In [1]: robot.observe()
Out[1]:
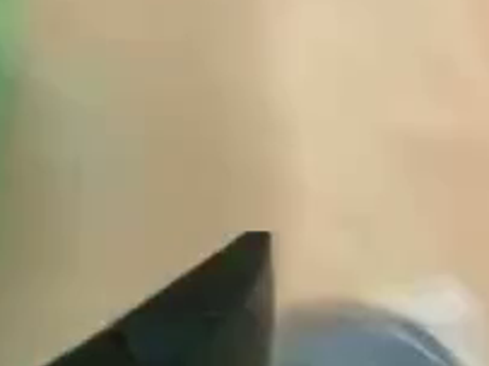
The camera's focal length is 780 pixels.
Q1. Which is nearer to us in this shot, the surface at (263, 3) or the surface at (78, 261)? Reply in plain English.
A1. Of the surface at (263, 3) and the surface at (78, 261), the camera is closer to the surface at (78, 261).

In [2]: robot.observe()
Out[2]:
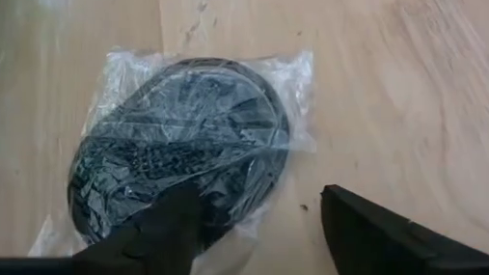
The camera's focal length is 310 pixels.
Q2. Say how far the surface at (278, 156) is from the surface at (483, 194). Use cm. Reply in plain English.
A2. The distance separating the surface at (278, 156) and the surface at (483, 194) is roughly 7.4 cm.

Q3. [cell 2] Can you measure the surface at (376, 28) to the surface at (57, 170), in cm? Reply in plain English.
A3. The direct distance between the surface at (376, 28) and the surface at (57, 170) works out to 16.2 cm.

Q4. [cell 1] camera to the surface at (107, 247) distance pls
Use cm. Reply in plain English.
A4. Measured from the camera, the surface at (107, 247) is 27.3 cm away.

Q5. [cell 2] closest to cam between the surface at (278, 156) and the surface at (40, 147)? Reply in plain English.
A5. Of the surface at (278, 156) and the surface at (40, 147), the lower depth value goes to the surface at (278, 156).

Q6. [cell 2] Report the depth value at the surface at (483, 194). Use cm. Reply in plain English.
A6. The surface at (483, 194) sits 11.4 cm from the camera.

